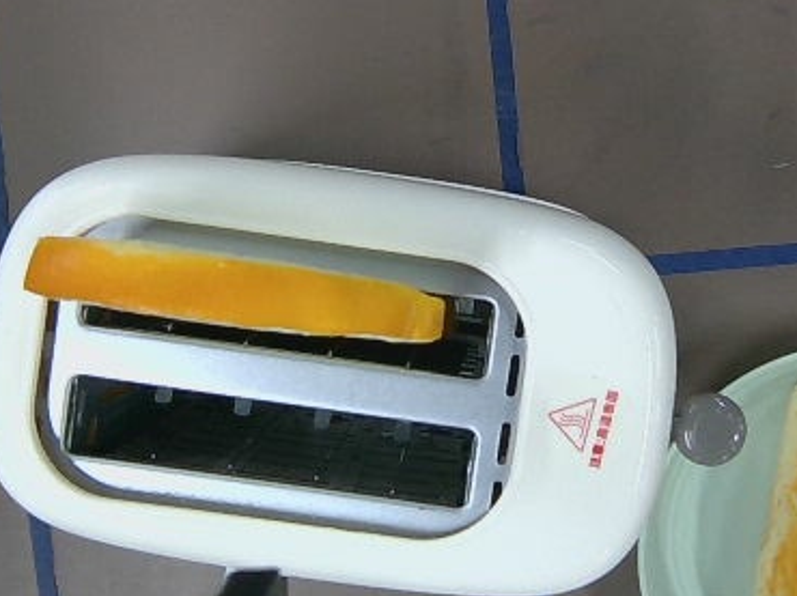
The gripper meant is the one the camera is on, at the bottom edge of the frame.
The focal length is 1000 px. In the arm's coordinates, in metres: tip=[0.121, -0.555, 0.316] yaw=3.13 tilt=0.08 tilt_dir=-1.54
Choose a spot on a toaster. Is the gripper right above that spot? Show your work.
Toaster: pixel (485, 459)
Going straight down, the gripper lands at: (548, 394)
Offset right in the image ≈ -0.020 m
Offset up in the image ≈ -0.021 m
Image right, in the arm's axes = (cos(yaw), sin(yaw)) = (cos(3.13), sin(3.13)) = (-1.000, 0.012)
Image up, in the arm's axes = (-sin(yaw), cos(yaw)) = (-0.012, -1.000)
Move = offset right · image right + offset up · image up = -0.020 · (-1.000, 0.012) + (-0.021) · (-0.012, -1.000) = (0.020, 0.021) m
Goal = tip + move = (0.121, -0.555) + (0.020, 0.021) = (0.141, -0.534) m
Length of the move = √(0.020² + 0.021²) = 0.029 m
Lined up (within 0.02 m)? 0.029 ≥ 0.02, so no
